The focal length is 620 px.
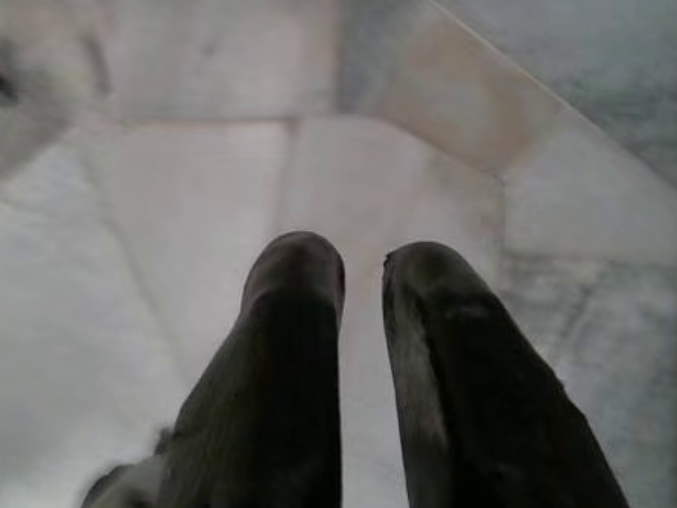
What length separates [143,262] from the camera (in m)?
0.621

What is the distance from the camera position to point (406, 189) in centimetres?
65.6

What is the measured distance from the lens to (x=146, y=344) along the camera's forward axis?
61.7 cm

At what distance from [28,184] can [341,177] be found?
12.79 inches

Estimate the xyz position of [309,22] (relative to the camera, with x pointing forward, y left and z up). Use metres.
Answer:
(0.655, 0.032, 0.252)

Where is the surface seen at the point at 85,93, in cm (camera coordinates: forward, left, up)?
(62.5, 26.6, 16.8)

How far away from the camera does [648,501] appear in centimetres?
67.3

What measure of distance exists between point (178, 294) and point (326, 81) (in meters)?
0.274

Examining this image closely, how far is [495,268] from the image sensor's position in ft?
2.180

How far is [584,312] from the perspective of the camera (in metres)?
0.673

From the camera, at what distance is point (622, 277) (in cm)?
67.9

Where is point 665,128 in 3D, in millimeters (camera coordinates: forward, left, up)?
(694, -365, 140)

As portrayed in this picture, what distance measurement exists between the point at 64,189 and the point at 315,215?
0.856 feet

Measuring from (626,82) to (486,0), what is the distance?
18.2 centimetres

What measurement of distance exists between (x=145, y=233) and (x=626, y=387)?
0.535 meters

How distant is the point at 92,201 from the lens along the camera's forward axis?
619mm

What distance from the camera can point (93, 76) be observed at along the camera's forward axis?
0.627 meters

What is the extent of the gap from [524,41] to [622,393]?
0.397 metres
